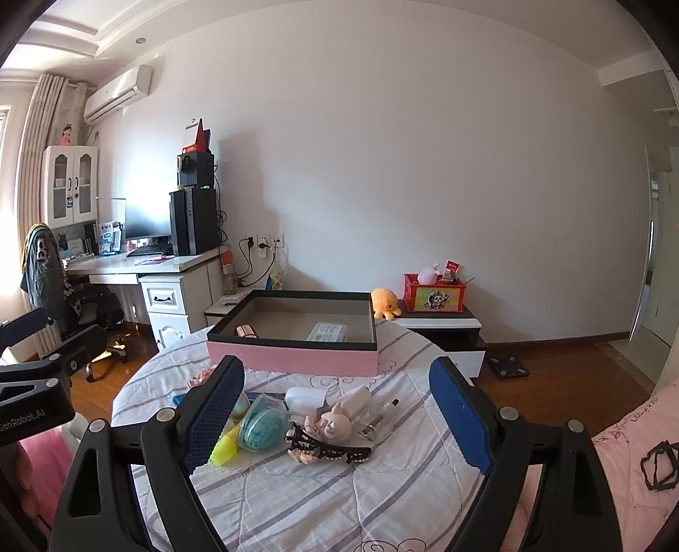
What's the distance from my viewpoint to point (369, 83)? Answer in a sentence.

The depth is 136 cm.

What is the distance between the camera and point (441, 109)? Tell me briefly.

About 136 cm from the camera.

the depth at point (485, 238)? Tell me briefly.

About 153 cm.

Find the distance between point (324, 222) and the camera. Tell me briefly.

Around 157 cm.

